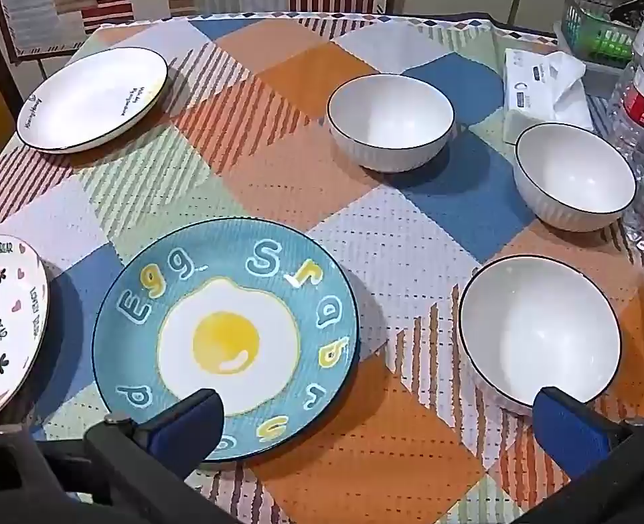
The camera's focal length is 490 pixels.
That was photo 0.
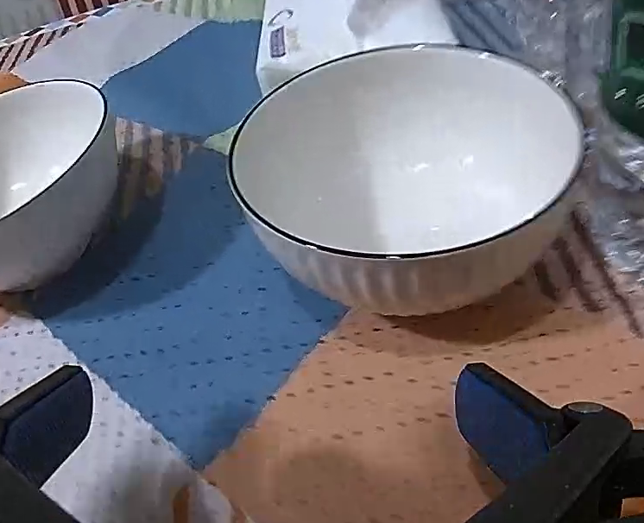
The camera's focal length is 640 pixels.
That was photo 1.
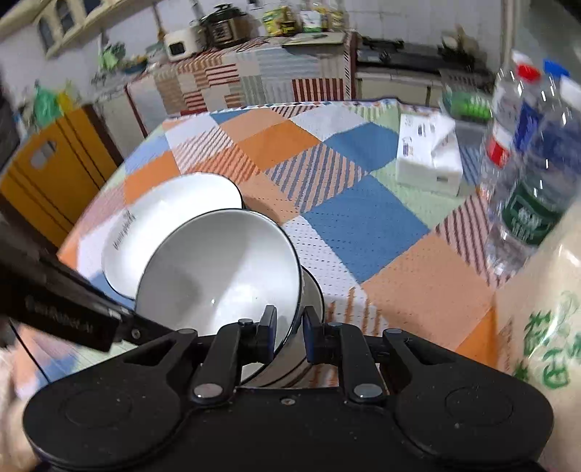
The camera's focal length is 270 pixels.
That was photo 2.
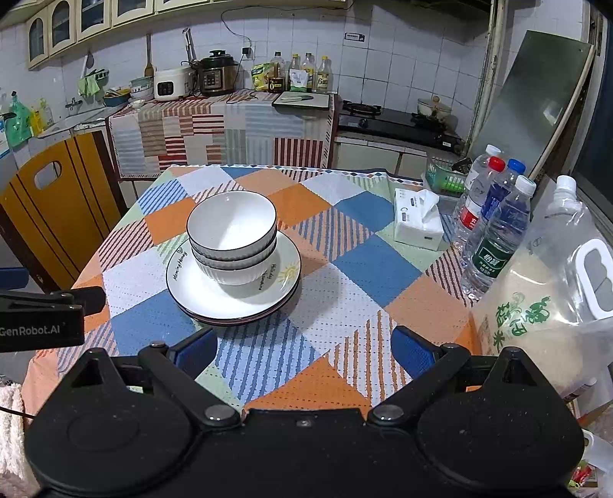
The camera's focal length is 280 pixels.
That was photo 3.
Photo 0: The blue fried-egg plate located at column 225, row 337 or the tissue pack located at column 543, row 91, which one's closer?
the blue fried-egg plate
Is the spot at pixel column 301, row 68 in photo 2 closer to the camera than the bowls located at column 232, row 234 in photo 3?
no
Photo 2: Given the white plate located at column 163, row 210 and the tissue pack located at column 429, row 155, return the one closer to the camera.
the tissue pack
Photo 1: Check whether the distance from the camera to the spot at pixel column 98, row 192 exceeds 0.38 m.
no
